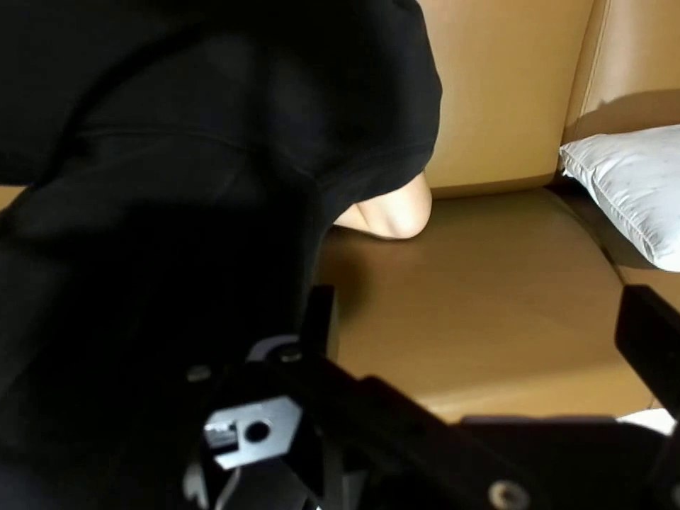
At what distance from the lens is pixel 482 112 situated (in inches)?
38.92

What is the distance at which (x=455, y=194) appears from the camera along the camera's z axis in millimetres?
1074

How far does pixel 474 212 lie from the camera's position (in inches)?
41.11

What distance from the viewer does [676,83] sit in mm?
1021

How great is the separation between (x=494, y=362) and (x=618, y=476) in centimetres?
73.3

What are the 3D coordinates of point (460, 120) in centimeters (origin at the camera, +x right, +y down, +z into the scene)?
(23.3, -26.0, 98.6)

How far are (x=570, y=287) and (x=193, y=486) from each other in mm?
917

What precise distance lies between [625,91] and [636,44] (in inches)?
3.49

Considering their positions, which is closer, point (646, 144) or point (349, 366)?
point (349, 366)

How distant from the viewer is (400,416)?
0.088m

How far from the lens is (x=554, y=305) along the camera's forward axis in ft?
2.810

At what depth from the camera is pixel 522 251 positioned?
960 mm

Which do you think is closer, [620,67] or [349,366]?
[349,366]

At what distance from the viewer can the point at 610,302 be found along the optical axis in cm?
86.2

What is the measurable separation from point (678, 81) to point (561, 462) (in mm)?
1212

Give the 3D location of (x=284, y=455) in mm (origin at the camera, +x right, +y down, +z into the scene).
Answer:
(-12, 45, 118)

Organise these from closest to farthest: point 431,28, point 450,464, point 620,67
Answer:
point 450,464
point 431,28
point 620,67

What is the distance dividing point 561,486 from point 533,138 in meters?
1.072

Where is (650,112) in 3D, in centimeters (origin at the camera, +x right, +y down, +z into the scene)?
(65.4, -30.0, 104.5)

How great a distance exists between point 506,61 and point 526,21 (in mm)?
75

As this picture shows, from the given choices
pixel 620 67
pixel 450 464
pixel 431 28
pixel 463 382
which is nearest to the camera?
pixel 450 464

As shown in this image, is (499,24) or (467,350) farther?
(499,24)

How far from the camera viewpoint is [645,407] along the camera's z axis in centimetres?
83.9
